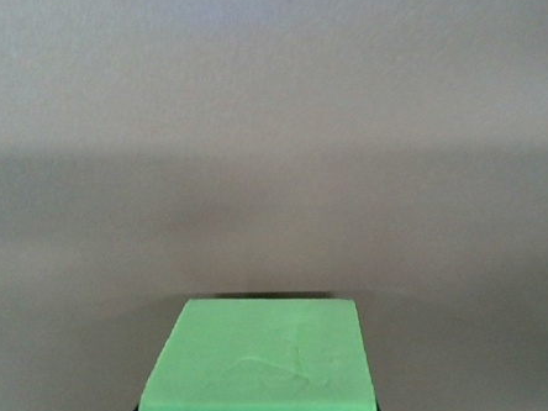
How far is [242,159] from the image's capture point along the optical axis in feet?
0.533

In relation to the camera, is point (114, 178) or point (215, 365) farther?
point (114, 178)

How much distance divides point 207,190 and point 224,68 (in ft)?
0.132

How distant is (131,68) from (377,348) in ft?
0.442

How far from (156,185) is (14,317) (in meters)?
0.078

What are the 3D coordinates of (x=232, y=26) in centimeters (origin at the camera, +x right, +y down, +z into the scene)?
(-1.3, -5.5, 15.1)

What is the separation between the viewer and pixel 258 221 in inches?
6.64

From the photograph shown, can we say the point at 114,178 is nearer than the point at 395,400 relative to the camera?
Yes

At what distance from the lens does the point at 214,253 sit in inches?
6.77

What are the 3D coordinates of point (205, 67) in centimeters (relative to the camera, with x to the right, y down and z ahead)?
(-2.1, -4.3, 15.4)

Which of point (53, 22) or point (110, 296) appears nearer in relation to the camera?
point (53, 22)

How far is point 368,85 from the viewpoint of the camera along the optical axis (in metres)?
0.157

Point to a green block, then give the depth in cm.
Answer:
[259, 405], 11.0 cm

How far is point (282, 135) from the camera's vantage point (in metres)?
0.160

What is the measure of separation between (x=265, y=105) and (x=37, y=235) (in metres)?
0.093

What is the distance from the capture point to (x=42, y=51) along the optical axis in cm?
15.4

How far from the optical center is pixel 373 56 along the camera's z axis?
0.506 ft

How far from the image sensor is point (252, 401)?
0.111 m
